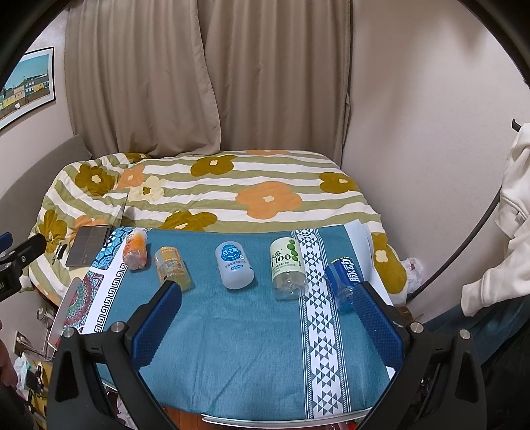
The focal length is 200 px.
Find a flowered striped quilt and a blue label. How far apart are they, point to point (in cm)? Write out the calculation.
Flowered striped quilt: at (252, 190), depth ≈ 96.6 cm
Blue label: at (231, 253), depth ≈ 36.8 cm
Difference across the image ≈ 22.0 cm
Depth difference = 96.6 - 36.8 = 59.8 cm
Total distance = √(difference across the image² + depth difference²) = √(22.0² + 59.8²) = 63.7 cm
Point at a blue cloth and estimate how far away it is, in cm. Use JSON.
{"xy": [229, 357], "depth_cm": 27.5}
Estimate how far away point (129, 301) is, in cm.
33.5
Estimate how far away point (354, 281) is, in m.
0.318
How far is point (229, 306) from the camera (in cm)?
34.9
